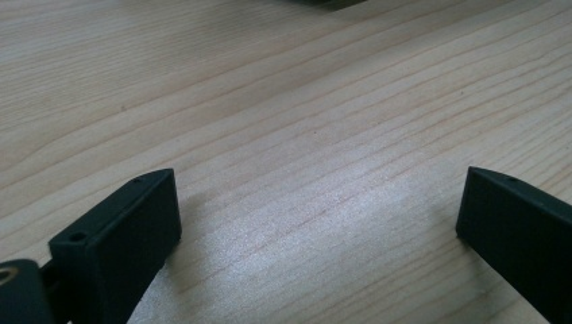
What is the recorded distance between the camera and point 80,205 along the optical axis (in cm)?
11.7

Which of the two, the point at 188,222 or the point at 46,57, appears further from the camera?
the point at 46,57

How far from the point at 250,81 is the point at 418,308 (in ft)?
0.39

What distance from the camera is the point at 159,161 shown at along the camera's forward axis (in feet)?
0.41

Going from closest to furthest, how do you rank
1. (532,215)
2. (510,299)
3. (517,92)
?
(532,215), (510,299), (517,92)

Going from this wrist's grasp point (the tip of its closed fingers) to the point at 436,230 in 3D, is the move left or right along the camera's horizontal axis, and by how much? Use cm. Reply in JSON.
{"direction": "right", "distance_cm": 4.8}

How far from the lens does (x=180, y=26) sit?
162 millimetres

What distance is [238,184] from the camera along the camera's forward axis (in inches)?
4.77

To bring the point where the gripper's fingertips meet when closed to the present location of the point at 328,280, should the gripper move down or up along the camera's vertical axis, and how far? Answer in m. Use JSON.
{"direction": "down", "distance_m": 0.035}

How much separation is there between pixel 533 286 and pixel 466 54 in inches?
4.91

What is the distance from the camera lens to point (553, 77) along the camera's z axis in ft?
0.48

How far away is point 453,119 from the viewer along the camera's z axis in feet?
0.44

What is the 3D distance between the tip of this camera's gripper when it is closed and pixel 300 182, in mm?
9

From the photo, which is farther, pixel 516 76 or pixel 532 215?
pixel 516 76

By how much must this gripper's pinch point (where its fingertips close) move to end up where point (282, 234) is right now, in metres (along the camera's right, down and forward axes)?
(-0.011, 0.020, -0.001)

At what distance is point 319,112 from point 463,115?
6.6cm

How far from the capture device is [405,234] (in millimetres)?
112

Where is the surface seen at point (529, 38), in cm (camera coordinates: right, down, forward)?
(13.3, -6.8, 15.8)

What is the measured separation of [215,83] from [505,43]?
6.12 inches

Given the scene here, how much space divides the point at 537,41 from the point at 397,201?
0.422 feet

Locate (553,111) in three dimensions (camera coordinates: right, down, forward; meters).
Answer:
(0.125, -0.024, 0.135)

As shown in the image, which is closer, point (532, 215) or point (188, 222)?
point (532, 215)

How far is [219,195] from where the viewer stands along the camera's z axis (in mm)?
119

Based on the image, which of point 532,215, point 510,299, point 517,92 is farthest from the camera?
point 517,92

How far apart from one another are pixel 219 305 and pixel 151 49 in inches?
5.10

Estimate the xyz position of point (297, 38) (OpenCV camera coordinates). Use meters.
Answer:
(0.006, -0.067, 0.157)

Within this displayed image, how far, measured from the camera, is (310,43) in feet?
0.51
